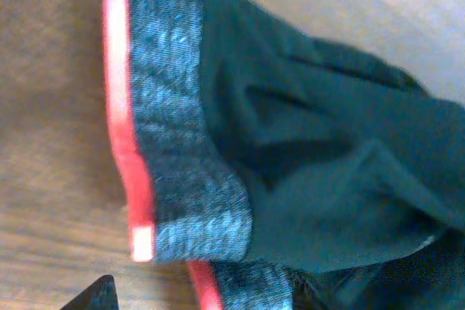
Q: The gripper tips — how far from the black cloth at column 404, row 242 in inches? Answer in JSON.
A: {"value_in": 8.7}
